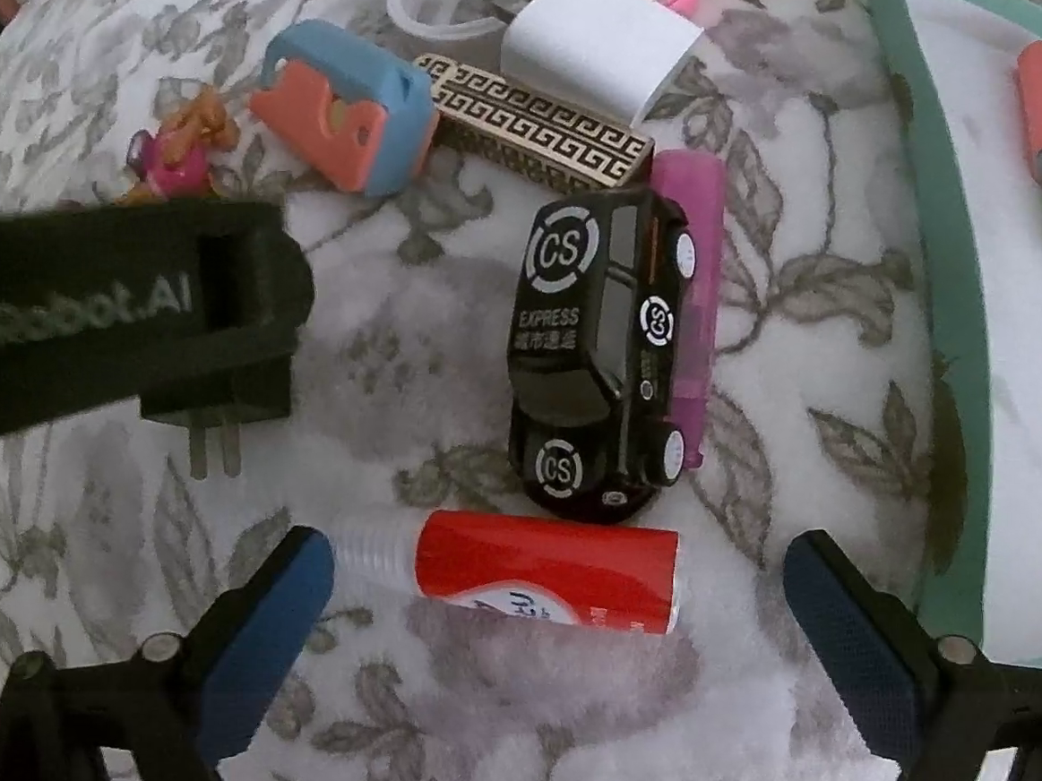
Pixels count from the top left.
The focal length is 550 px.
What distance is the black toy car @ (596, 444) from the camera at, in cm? 10.2 centimetres
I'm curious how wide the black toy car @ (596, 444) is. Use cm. 3.3 centimetres
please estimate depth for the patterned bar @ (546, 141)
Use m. 0.131 metres
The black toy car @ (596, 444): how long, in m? 0.065 metres
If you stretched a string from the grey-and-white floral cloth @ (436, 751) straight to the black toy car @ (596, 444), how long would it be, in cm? 8.8 centimetres
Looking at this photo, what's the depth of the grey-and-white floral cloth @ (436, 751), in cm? 10.9 centimetres
